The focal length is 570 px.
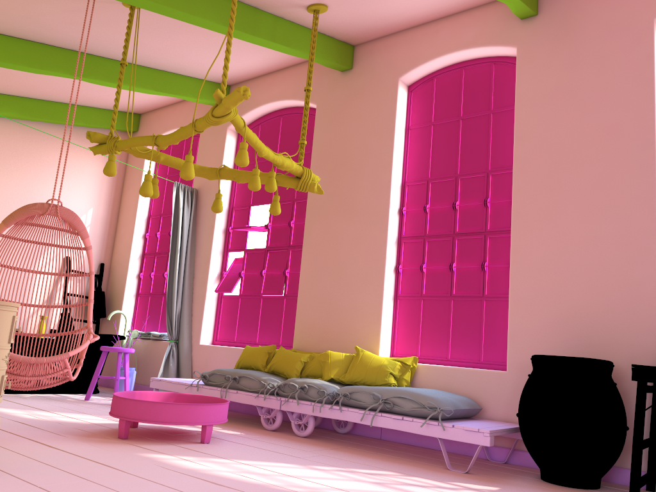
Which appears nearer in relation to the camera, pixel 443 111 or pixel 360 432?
pixel 360 432

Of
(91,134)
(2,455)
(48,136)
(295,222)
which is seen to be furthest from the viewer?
(48,136)

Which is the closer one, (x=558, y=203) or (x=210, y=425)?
(x=210, y=425)

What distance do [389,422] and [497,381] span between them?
3.36 feet

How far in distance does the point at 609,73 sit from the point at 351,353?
333 cm

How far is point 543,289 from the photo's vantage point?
4575mm

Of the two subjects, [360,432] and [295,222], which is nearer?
[360,432]

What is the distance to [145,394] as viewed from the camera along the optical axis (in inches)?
185

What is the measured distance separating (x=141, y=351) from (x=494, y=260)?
16.1ft

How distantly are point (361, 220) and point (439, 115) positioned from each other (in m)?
1.31

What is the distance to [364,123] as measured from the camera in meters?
6.05

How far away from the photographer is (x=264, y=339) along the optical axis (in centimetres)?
661

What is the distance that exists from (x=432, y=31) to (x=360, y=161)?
149 cm

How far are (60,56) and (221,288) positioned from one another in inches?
122

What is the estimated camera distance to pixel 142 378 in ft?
24.7

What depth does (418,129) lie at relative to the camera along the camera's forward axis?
5877 mm

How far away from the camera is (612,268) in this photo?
429cm

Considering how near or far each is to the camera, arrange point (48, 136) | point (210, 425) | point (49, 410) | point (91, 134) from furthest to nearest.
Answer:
point (48, 136) > point (49, 410) > point (91, 134) > point (210, 425)

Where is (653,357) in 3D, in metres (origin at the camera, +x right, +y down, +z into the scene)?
(2.30, 0.74, 4.02)

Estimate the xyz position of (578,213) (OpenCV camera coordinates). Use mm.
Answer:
(1996, -315, 4522)

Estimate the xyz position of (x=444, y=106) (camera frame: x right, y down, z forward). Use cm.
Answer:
(118, -148, 574)

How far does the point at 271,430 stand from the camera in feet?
16.6

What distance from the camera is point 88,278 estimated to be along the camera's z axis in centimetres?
823
